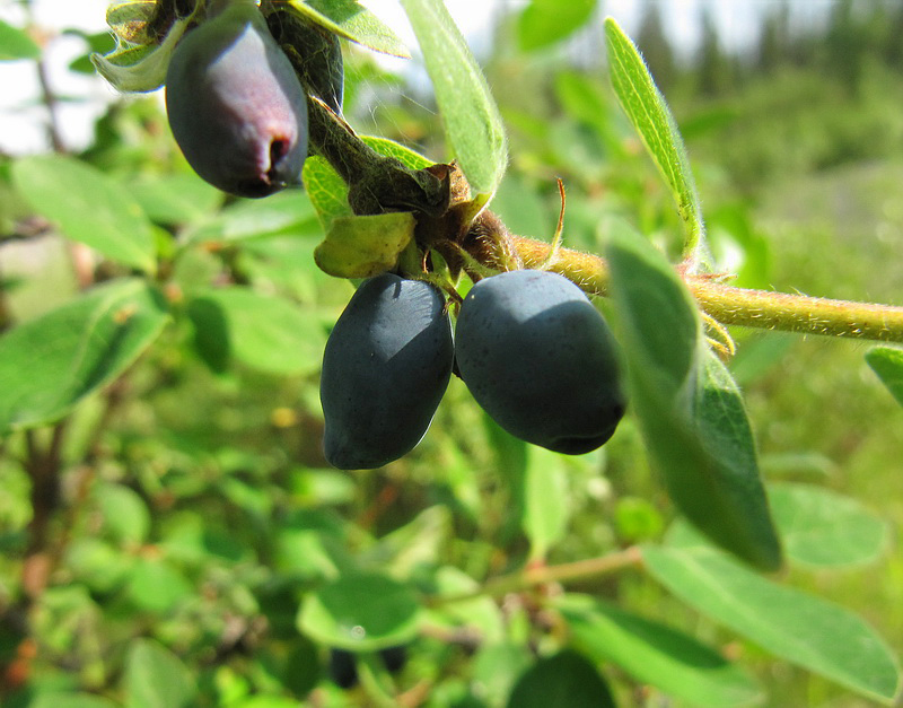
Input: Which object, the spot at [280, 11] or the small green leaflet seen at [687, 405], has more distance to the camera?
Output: spot at [280, 11]
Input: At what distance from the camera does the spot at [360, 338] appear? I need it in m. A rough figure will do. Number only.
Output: 0.09
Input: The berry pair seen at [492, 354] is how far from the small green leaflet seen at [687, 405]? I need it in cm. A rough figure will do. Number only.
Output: 2
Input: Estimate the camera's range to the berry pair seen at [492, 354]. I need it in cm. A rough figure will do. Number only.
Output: 9
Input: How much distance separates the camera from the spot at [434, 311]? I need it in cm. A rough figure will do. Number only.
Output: 9
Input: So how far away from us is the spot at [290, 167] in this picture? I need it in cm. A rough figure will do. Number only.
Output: 9
